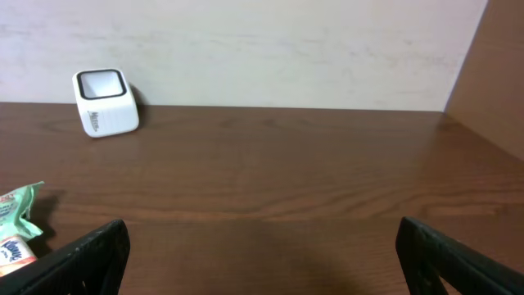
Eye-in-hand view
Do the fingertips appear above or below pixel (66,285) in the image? above
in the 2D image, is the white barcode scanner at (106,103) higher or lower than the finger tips higher
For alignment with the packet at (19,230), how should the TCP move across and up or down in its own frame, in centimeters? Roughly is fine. 23 cm to the left, 11 cm down
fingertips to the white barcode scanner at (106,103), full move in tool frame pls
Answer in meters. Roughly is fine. 0.26 m to the left, 0.05 m down, 0.36 m forward
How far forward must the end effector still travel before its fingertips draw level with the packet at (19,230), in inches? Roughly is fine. roughly 5 in
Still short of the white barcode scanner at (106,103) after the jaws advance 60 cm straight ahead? no
